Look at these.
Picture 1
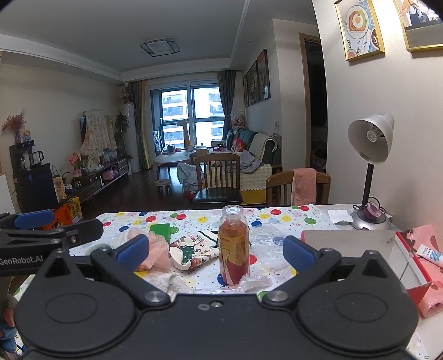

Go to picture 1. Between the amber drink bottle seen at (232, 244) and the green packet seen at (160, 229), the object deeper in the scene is the green packet.
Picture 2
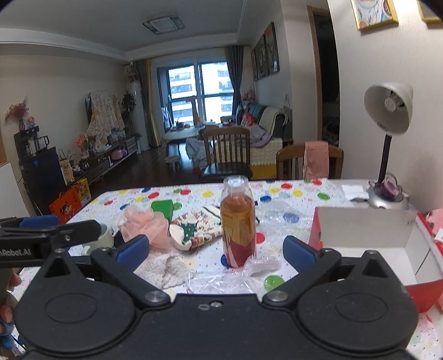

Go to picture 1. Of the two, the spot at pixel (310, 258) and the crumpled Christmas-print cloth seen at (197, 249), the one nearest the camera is the spot at pixel (310, 258).
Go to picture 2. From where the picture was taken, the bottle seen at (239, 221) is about 352 millimeters away.
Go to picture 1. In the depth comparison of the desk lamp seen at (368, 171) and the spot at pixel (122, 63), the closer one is the desk lamp seen at (368, 171).
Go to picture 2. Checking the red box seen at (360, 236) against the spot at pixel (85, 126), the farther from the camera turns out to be the spot at pixel (85, 126).
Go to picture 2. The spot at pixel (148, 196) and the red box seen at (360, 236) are 692 millimeters apart.
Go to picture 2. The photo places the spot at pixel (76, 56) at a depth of 2327 millimeters.
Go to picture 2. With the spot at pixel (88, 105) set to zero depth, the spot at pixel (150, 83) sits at 1411 millimeters.
